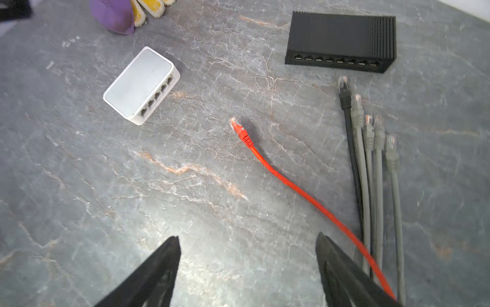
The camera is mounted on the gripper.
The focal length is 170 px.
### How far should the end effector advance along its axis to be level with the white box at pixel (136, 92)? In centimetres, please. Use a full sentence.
Along where the gripper points, the separation between its tips and the white box at pixel (136, 92) is 20.5 centimetres.

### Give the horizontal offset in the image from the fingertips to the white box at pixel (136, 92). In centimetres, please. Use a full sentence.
To line the gripper up with the white box at pixel (136, 92), it needs to move 16.3 centimetres left.

